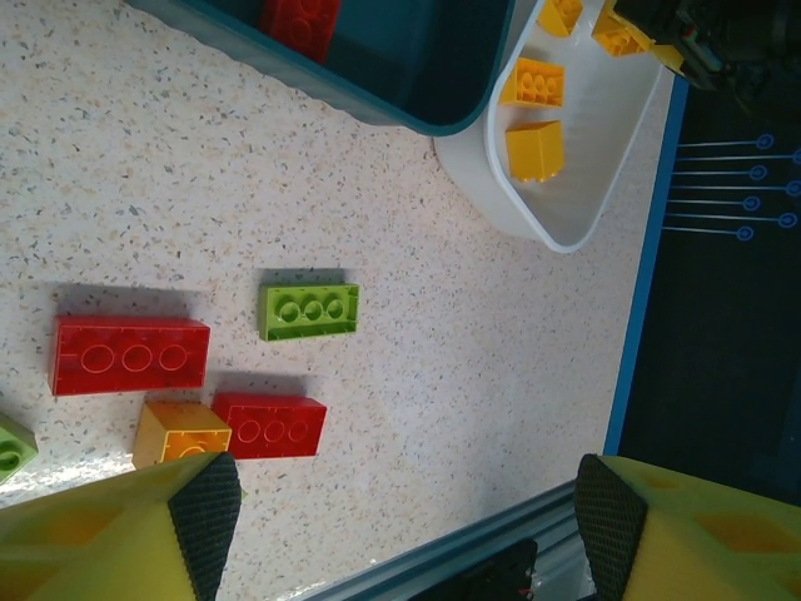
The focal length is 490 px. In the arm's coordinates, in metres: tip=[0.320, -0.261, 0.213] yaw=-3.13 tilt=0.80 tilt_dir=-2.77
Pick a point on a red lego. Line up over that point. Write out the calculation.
Red lego: pixel (102, 353)
Going straight down, the gripper lands at: (127, 306)
Gap right in the picture ≈ -0.017 m
Gap up in the picture ≈ -0.015 m
Picture right, in the arm's axes = (cos(yaw), sin(yaw)) = (cos(-3.13), sin(-3.13)) = (-1.000, -0.012)
Picture up, in the arm's axes = (-sin(yaw), cos(yaw)) = (0.012, -1.000)
Move = gap right × picture right + gap up × picture up = -0.017 × (-1.000, -0.012) + (-0.015) × (0.012, -1.000) = (0.017, 0.015) m
New position = tip + move = (0.320, -0.261) + (0.017, 0.015) = (0.337, -0.246) m
Length of the move = √(0.017² + 0.015²) = 0.023 m
Lined up to begin with (within 0.02 m)? 0.023 ≥ 0.02, so no
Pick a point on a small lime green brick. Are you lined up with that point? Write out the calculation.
Small lime green brick: pixel (18, 443)
Going straight down, the gripper lands at: (127, 306)
Gap right in the picture ≈ -0.051 m
Gap up in the picture ≈ -0.047 m
Picture right, in the arm's axes = (cos(yaw), sin(yaw)) = (cos(-3.13), sin(-3.13)) = (-1.000, -0.012)
Picture up, in the arm's axes = (-sin(yaw), cos(yaw)) = (0.012, -1.000)
Move = gap right × picture right + gap up × picture up = -0.051 × (-1.000, -0.012) + (-0.047) × (0.012, -1.000) = (0.050, 0.048) m
New position = tip + move = (0.320, -0.261) + (0.050, 0.048) = (0.370, -0.213) m
Length of the move = √(0.050² + 0.048²) = 0.069 m
Lined up (within 0.02 m)? 0.069 ≥ 0.02, so no
